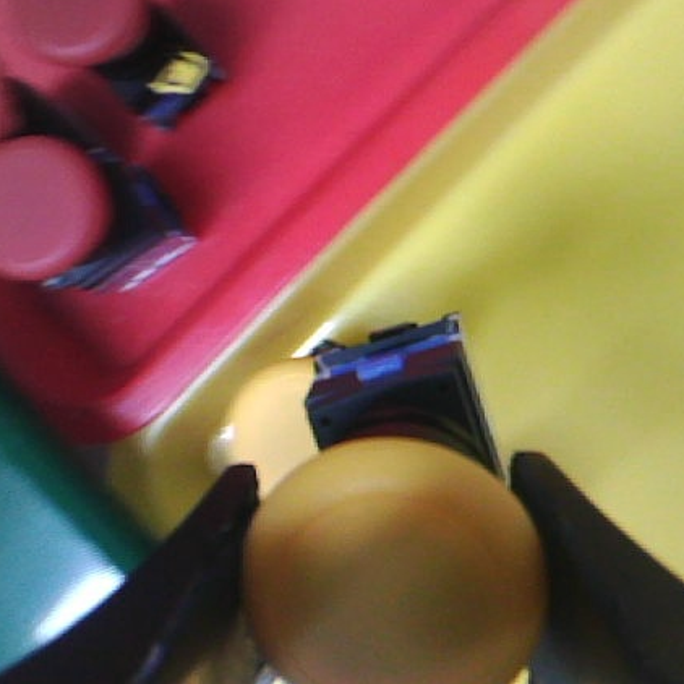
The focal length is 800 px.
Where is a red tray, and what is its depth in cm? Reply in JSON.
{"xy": [354, 42], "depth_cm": 28.6}
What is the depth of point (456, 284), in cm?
28.1
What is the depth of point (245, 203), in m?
0.287
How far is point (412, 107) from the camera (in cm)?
25.5
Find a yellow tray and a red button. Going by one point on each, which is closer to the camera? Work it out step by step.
Yellow tray: pixel (655, 221), depth ≈ 27.7 cm
Red button: pixel (36, 208), depth ≈ 21.4 cm
Depths: 21.4 < 27.7
Closer to the camera: red button
